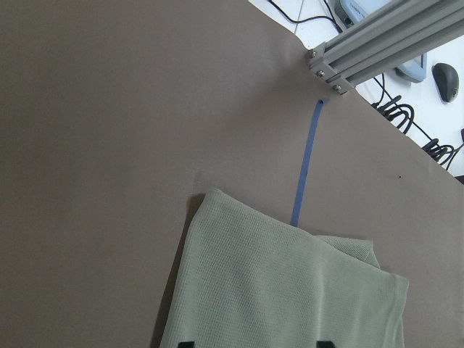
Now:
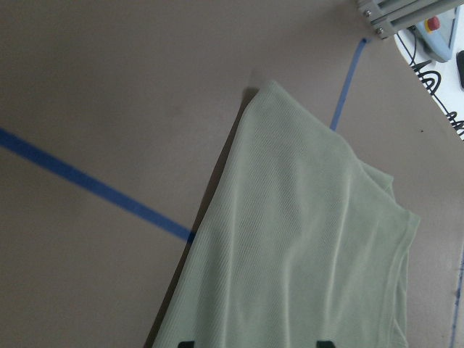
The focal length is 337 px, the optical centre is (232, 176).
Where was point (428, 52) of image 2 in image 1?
[401, 76]
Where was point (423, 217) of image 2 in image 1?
[414, 272]
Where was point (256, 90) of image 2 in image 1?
[201, 197]
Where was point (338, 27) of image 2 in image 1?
[288, 97]
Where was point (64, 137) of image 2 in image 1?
out of view
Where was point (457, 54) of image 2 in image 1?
[433, 67]
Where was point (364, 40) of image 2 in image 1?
[321, 101]
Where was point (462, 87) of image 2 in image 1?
[442, 100]
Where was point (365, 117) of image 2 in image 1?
[332, 186]
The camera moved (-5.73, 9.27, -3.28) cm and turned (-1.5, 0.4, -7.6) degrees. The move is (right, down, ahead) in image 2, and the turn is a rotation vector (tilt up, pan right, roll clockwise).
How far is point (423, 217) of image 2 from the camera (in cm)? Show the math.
Same point in image 1: (414, 272)
Lens distortion: small
Corrected for the turn = (414, 272) rotated by (1.5, -0.4, 7.6) degrees = (396, 285)
Disparity in y = 285 − 217 = 68 px
Pixels from centre = 285 − 176 = 109 px
Depth = (focal length × move down − pixels from centre × move ahead) / disparity = (337 × 9.27 − 109 × (-3.28)) / 68 = (3123.99 − (-357.52)) / 68 = 3481.51 / 68 = 51.2 cm
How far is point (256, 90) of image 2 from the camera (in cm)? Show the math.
Same point in image 1: (201, 197)
Lens distortion: small
Corrected for the turn = (201, 197) rotated by (1.5, -0.4, 7.6) degrees = (197, 184)
Disparity in y = 184 − 90 = 94 px
Pixels from centre = 184 − 176 = 8 px
Depth = (focal length × move down − pixels from centre × move ahead) / disparity = (337 × 9.27 − 8 × (-3.28)) / 94 = (3123.99 − (-26.24)) / 94 = 3150.23 / 94 = 33.5 cm
